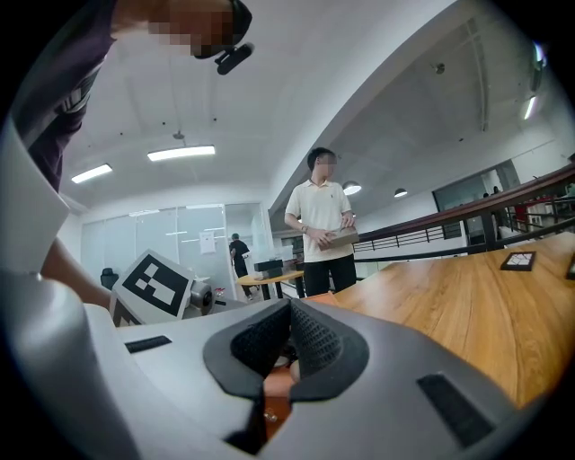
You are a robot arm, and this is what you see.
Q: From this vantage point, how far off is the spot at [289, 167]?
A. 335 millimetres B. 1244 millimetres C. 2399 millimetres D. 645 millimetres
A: C. 2399 millimetres
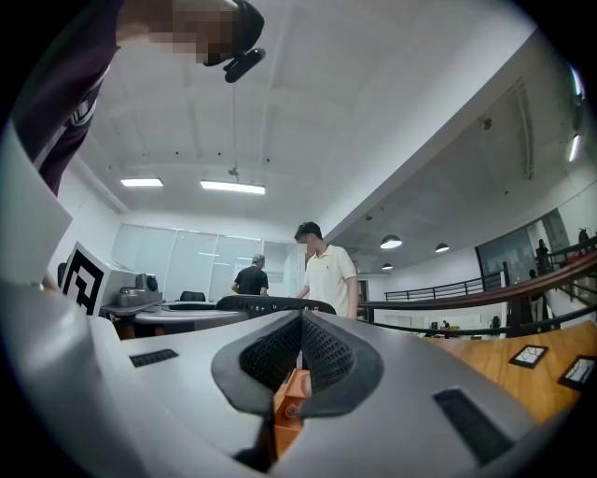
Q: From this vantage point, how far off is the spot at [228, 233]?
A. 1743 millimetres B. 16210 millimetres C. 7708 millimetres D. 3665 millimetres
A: D. 3665 millimetres
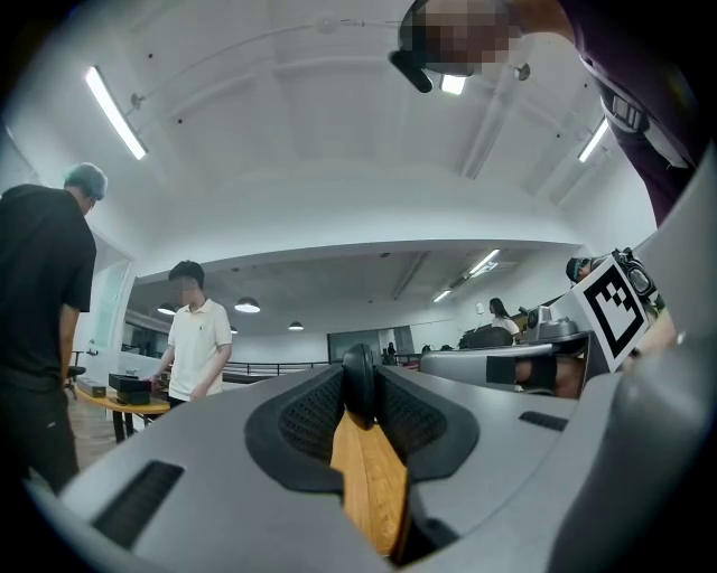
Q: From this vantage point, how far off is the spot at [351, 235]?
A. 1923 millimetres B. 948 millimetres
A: A. 1923 millimetres
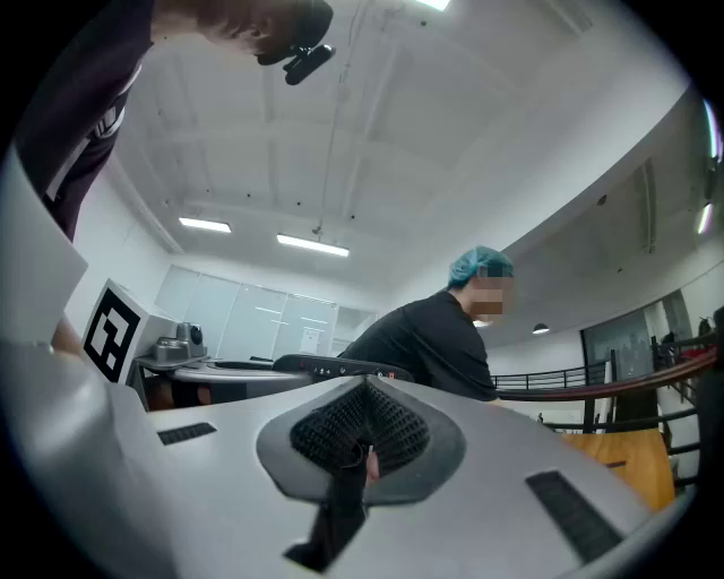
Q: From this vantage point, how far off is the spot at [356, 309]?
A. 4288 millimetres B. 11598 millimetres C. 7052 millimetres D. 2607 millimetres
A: A. 4288 millimetres
